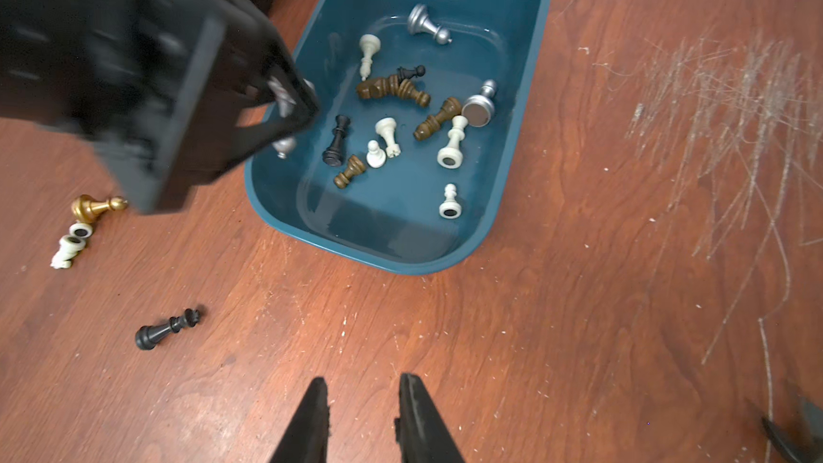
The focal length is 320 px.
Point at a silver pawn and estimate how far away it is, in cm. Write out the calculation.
Location: (427, 25)
Endpoints: (411, 11), (440, 44)
Span in pixels = √((440 - 411)² + (44 - 11)²) = 44 px
Real span ≈ 3.7 cm
Distance = focal length × real span / span in pixels = 320 × 3.7 / 44 = 26.9 cm
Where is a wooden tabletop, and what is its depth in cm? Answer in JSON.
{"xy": [569, 328], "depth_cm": 21.0}
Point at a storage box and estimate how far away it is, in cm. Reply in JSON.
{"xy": [371, 259], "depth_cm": 17.9}
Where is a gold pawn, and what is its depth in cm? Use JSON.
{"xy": [96, 207], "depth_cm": 29.4}
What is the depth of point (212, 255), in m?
0.273
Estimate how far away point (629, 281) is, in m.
0.212
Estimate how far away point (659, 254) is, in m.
0.214
